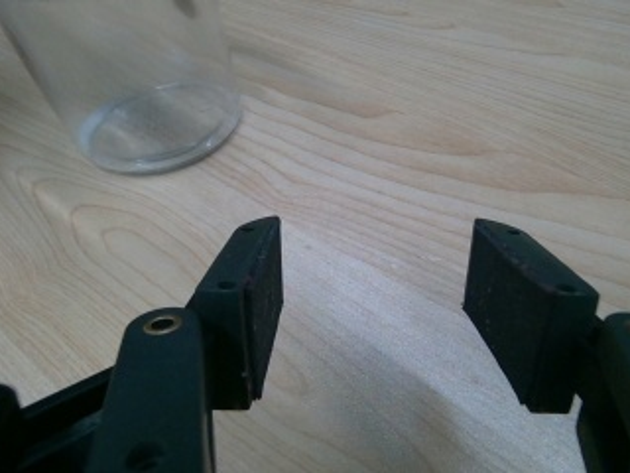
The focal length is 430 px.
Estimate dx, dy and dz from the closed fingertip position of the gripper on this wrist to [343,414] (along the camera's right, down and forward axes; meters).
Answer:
(-0.007, 0.043, 0.008)

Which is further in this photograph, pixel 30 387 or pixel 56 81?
pixel 56 81

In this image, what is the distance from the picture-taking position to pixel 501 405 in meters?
0.12

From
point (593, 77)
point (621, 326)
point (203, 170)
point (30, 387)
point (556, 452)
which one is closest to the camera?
point (621, 326)

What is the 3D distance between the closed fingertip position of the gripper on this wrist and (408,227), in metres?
0.05

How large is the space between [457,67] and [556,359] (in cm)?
19.4

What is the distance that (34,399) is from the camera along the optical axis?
0.13 m

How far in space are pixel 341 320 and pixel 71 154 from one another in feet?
0.50

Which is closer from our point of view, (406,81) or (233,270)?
(233,270)

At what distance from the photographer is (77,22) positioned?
0.14 meters

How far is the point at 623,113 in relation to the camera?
0.19m

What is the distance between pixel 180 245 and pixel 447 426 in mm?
111

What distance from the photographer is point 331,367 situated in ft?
0.42

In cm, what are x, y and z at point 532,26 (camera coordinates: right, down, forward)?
(13.1, -12.6, 24.8)

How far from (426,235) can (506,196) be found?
0.128 feet

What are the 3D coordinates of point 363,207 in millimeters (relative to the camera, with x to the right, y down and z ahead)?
(19, -11, 168)

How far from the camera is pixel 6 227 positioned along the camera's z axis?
17.8 centimetres

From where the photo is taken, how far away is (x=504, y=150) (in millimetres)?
182

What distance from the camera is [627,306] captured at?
13.1 cm

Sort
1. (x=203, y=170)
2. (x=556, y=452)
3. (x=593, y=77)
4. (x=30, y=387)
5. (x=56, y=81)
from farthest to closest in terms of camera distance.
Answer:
(x=593, y=77), (x=203, y=170), (x=56, y=81), (x=30, y=387), (x=556, y=452)

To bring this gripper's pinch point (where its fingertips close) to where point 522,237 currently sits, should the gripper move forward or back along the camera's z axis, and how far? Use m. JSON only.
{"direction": "back", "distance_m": 0.023}

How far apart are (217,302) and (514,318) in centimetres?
5.5

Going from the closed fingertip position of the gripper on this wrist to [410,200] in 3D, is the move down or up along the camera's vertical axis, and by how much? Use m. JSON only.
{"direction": "up", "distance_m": 0.021}

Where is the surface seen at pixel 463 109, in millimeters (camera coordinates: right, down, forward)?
(72, -61, 202)

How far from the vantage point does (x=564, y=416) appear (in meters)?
0.11

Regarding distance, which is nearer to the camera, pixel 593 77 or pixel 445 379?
pixel 445 379

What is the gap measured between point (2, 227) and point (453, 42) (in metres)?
0.24
